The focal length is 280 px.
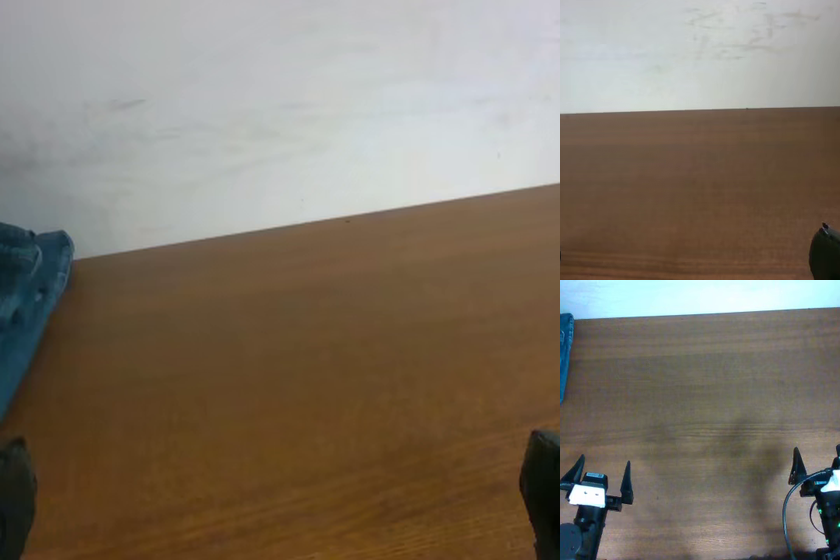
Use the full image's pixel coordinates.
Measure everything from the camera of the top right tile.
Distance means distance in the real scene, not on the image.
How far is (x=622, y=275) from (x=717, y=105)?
43.2 centimetres

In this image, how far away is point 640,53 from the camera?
0.57m

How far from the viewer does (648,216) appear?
0.34 metres

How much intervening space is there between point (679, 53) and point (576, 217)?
0.38 meters

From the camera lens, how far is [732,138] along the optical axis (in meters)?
0.51

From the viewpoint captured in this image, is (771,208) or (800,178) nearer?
(771,208)

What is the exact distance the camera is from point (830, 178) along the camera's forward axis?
40.2 cm

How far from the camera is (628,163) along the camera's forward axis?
1.443 ft

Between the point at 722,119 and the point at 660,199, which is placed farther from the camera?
the point at 722,119

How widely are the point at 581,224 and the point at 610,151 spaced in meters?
0.17

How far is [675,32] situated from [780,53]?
21.6 centimetres

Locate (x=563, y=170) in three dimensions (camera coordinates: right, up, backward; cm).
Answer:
(-21.9, -4.8, -42.5)

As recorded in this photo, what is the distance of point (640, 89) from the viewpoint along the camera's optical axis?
1.979ft

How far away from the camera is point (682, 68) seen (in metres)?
0.58

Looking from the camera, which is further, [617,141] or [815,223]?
[617,141]

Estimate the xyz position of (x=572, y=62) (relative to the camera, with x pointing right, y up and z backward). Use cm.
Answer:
(-27.3, 16.6, -57.0)

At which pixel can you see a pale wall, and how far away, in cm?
(668, 50), 56.5 cm

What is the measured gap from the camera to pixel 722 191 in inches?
14.84
